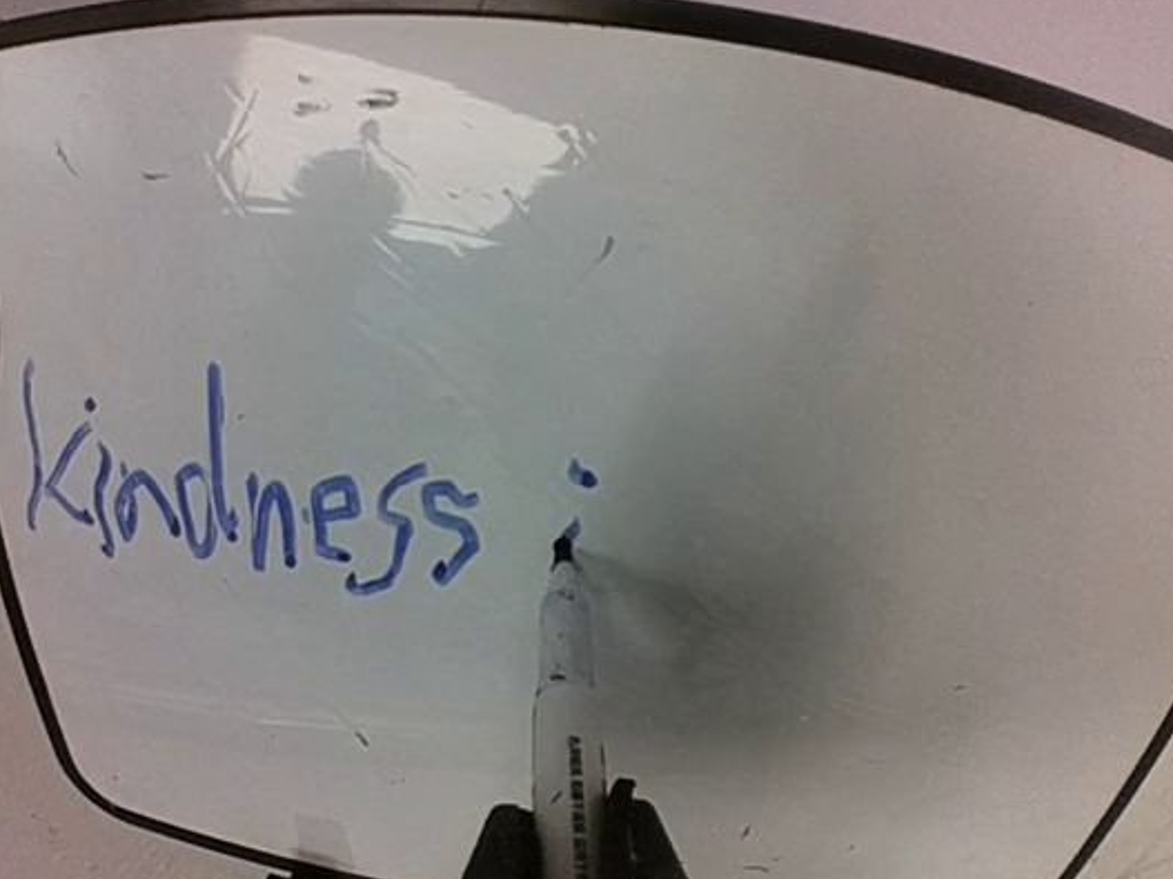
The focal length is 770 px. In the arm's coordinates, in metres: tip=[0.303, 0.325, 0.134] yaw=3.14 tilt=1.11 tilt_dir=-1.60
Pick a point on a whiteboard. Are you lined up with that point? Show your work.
Whiteboard: at (891, 372)
Spot straight below the gripper: (583, 837)
Gap right in the image ≈ 0.050 m
Gap up in the image ≈ 0.064 m
Image right, in the arm's axes = (cos(yaw), sin(yaw)) = (cos(3.14), sin(3.14)) = (-1.000, 0.002)
Image up, in the arm's axes = (-sin(yaw), cos(yaw)) = (-0.002, -1.000)
Move = gap right · image right + gap up · image up = 0.050 · (-1.000, 0.002) + 0.064 · (-0.002, -1.000) = (-0.050, -0.064) m
New position = tip + move = (0.303, 0.325) + (-0.050, -0.064) = (0.253, 0.261) m
Distance to move = √((-0.050)² + (-0.064)²) = 0.081 m
Lined up (within 0.02 m)? 0.081 ≥ 0.02, so no
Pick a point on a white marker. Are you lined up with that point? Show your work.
White marker: at (570, 784)
Spot straight below the gripper: (583, 837)
Gap right in the image ≈ -0.002 m
Gap up in the image ≈ 0.006 m
Image right, in the arm's axes = (cos(yaw), sin(yaw)) = (cos(3.14), sin(3.14)) = (-1.000, 0.002)
Image up, in the arm's axes = (-sin(yaw), cos(yaw)) = (-0.002, -1.000)
Move = gap right · image right + gap up · image up = -0.002 · (-1.000, 0.002) + 0.006 · (-0.002, -1.000) = (0.002, -0.006) m
New position = tip + move = (0.303, 0.325) + (0.002, -0.006) = (0.305, 0.319) m
Distance to move = √(0.002² + (-0.006)²) = 0.006 m
Lined up (within 0.02 m)? 0.006 < 0.02, so yes
